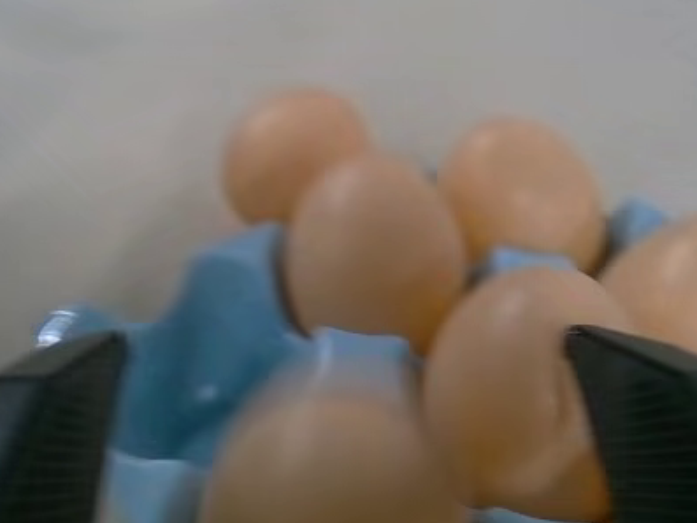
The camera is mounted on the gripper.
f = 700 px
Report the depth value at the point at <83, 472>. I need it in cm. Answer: The point at <83, 472> sits about 8.0 cm away.
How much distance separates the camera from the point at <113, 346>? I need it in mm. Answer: It's about 93 mm away.
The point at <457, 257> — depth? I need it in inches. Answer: 6.3 in or so.
